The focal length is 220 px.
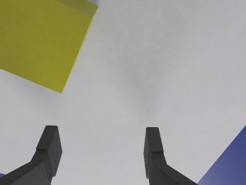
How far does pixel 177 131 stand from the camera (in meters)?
0.150

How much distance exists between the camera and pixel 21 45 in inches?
3.73

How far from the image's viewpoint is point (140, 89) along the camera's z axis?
132mm

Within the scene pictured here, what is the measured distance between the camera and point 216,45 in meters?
0.116

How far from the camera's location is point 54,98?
0.138 meters

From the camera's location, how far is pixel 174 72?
125 millimetres

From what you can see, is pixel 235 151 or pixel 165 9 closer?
pixel 165 9

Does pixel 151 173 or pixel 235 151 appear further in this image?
pixel 235 151

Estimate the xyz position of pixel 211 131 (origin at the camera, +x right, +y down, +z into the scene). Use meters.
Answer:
(0.059, 0.026, 0.149)

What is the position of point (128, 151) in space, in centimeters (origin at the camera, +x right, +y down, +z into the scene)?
(0.4, 4.3, 16.2)

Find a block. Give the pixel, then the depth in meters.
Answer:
(17,22), 0.089 meters

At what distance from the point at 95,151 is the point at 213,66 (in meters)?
0.100

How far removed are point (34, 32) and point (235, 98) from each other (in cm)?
11.7

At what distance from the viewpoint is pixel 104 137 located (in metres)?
0.155

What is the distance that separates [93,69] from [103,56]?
11mm

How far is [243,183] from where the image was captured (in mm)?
182
